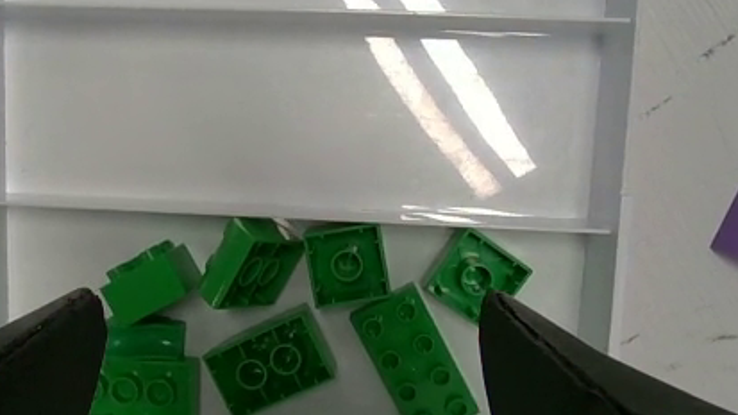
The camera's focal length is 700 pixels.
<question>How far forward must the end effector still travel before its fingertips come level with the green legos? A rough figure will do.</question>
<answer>6 cm.</answer>
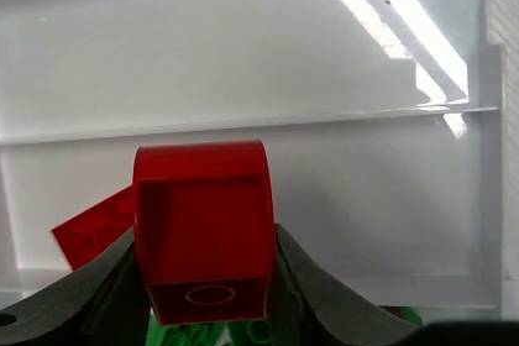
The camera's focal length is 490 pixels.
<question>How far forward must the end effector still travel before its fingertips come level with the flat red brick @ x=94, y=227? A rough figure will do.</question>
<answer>6 cm.</answer>
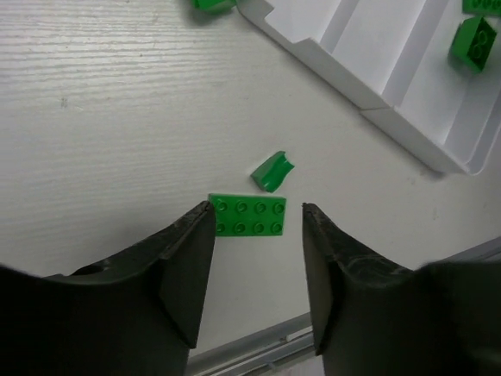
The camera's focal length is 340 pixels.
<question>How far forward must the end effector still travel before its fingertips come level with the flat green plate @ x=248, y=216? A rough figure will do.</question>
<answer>6 cm.</answer>
